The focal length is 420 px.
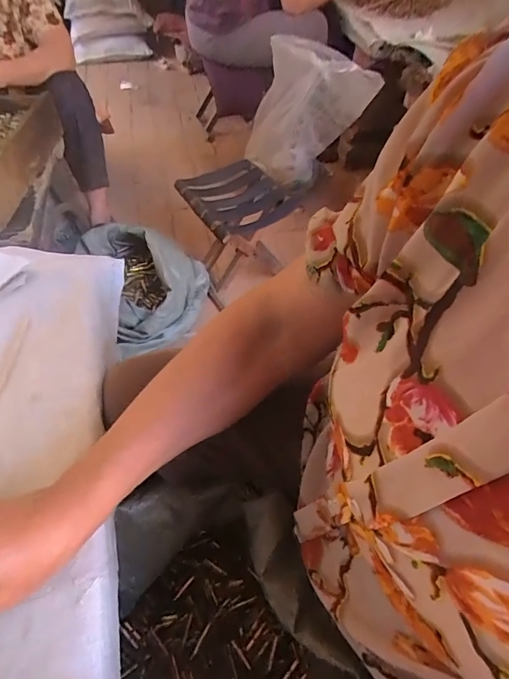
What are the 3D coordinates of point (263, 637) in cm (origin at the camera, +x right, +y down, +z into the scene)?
(1.1, 39.2, 55.7)

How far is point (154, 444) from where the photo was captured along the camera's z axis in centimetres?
33.2

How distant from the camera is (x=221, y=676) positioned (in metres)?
0.529

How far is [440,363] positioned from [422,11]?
6.397 feet

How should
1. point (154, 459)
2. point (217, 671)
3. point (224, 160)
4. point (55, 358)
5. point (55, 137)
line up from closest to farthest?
point (154, 459) → point (55, 358) → point (217, 671) → point (55, 137) → point (224, 160)

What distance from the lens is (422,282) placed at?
233 mm

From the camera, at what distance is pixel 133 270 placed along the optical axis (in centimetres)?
122.1

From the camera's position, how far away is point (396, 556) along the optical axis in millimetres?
230

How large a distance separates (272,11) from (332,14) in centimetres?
23.8

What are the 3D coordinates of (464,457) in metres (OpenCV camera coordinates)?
(0.099, 0.055, 0.199)

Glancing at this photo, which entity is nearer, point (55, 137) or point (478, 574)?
point (478, 574)

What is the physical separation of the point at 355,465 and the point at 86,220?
1344 millimetres

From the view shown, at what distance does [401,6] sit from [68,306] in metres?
1.809

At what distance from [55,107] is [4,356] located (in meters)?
0.851

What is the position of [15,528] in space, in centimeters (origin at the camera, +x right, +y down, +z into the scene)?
(-16.6, 13.1, 29.4)

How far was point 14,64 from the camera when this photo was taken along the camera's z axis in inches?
43.84

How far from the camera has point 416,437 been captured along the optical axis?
22.6cm

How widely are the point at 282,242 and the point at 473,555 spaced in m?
1.390

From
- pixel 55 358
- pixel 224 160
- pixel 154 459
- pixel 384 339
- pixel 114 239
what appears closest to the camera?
pixel 384 339

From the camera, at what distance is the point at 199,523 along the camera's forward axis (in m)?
0.511

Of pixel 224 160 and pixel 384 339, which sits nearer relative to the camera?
pixel 384 339

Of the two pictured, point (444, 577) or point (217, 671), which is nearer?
point (444, 577)

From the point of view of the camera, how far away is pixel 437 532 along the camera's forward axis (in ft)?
0.682
